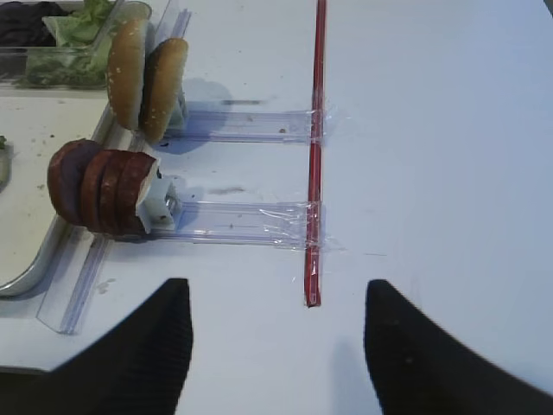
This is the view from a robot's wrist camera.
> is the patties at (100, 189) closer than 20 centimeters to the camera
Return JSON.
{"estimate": false}
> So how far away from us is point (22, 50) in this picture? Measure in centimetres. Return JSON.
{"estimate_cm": 41.9}
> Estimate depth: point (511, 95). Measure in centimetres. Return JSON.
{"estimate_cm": 41.4}
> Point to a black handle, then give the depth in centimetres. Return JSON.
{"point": null, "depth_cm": null}
